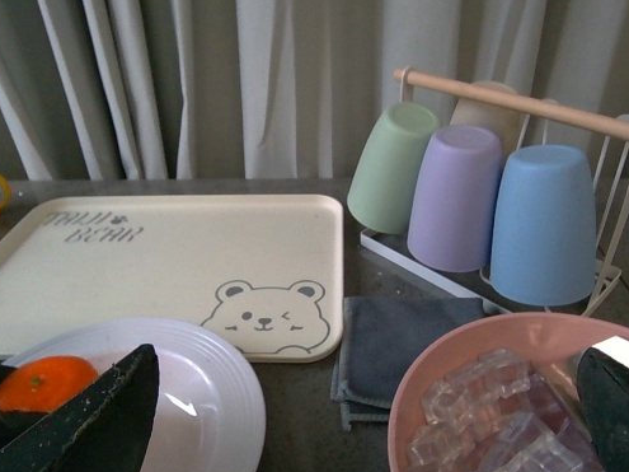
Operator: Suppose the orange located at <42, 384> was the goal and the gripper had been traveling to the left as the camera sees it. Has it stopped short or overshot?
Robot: stopped short
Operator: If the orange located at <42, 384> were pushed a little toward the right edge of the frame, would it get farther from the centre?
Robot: no
